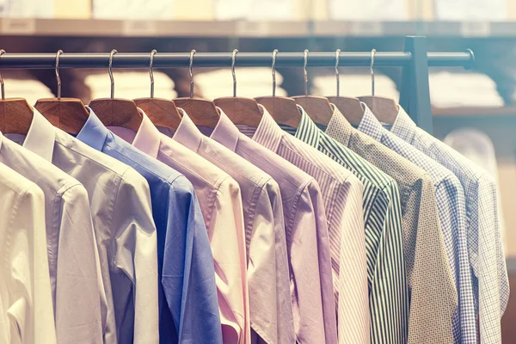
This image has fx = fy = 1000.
How broad is the vertical support pole? Give it in m. Tell me briefly.
Answer:
A grasp on the vertical support pole requires a jaw opening of about 0.05 m.
Next: overall length of the hanger hook at (58, 73). Give it in m. Tell me briefly.
Answer:
The estimated length of the hanger hook at (58, 73) is 0.08 m.
How long do you think the metal hanger hook at (111, 71) is? Give it in m. Tell me briefly.
Answer:
A ruler laid along the metal hanger hook at (111, 71) would read about 0.08 m.
